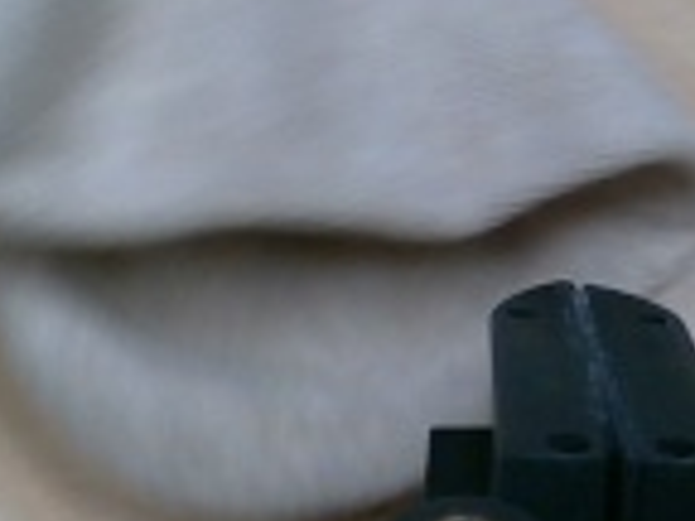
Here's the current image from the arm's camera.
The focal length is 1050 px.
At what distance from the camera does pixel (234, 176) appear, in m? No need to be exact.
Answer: 0.11 meters
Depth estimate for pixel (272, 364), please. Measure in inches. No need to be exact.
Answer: 4 inches
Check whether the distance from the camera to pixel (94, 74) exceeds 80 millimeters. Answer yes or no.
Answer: yes
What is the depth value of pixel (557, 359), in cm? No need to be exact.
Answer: 9 centimeters
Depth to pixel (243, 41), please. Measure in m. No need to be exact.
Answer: 0.13 meters
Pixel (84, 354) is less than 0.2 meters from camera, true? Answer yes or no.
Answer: yes
